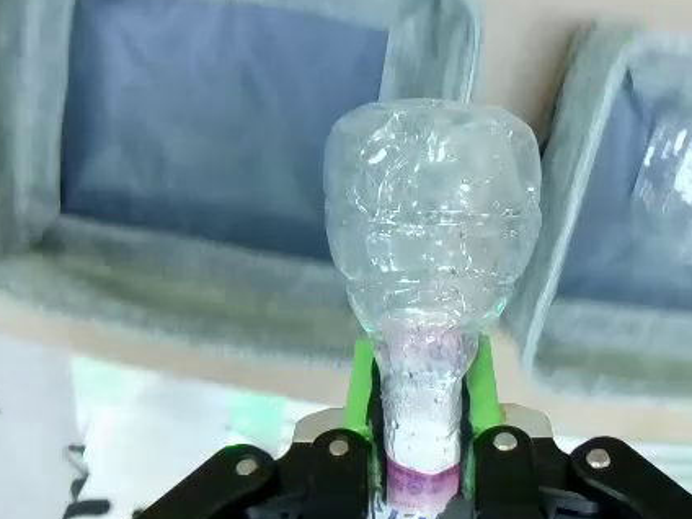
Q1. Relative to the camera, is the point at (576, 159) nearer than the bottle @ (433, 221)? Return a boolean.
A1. false

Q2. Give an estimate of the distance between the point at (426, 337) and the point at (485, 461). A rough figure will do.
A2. 3 cm

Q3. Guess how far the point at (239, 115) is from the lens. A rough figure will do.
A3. 36 cm

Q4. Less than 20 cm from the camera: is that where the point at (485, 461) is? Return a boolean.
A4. true

